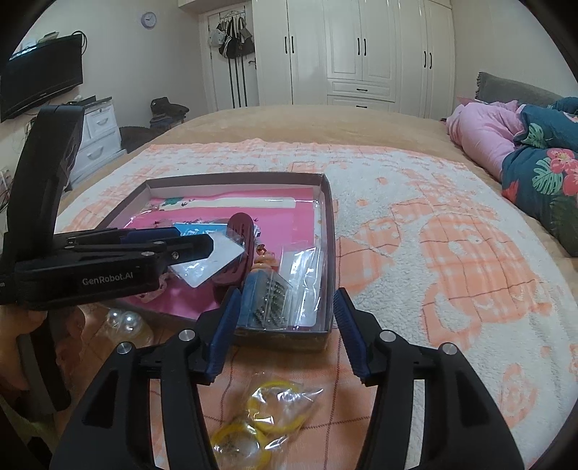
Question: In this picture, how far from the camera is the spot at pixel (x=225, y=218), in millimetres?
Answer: 283 mm

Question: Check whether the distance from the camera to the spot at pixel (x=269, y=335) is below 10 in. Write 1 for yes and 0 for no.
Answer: 1

